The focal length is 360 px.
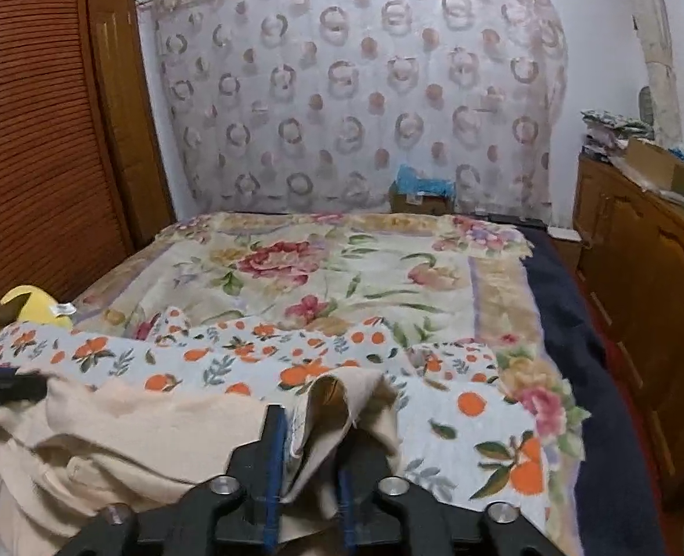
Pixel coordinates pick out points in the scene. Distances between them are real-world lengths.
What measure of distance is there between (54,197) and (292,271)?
32.28 inches

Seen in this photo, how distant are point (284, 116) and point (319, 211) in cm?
58.5

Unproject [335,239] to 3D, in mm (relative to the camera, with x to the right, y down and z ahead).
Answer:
(-21, -124, 1161)

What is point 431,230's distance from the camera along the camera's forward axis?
45.66 inches

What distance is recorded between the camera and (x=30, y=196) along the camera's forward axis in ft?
2.494

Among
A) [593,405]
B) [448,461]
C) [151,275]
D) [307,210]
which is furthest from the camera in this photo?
[307,210]

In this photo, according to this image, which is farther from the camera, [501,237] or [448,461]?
[501,237]

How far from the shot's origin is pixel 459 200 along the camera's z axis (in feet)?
5.980

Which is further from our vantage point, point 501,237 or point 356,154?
point 356,154

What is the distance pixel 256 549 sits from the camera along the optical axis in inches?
2.34

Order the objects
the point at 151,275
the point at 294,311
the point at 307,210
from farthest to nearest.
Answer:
the point at 307,210 → the point at 151,275 → the point at 294,311

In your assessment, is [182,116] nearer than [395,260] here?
No

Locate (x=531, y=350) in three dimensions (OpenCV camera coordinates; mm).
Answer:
(379, 132, 638)

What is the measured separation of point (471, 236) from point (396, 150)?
89.3cm

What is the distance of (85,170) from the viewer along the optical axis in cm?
98.3

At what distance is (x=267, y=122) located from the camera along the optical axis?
6.115ft

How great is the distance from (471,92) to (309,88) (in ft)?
2.714

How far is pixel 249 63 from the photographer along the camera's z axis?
1.694 metres

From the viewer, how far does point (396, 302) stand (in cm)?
81.5

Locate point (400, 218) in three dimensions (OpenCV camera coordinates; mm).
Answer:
(210, -212, 1263)

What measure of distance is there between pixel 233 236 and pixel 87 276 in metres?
0.554

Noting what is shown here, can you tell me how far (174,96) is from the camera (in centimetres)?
183.7

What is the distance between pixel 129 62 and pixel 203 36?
1.441ft
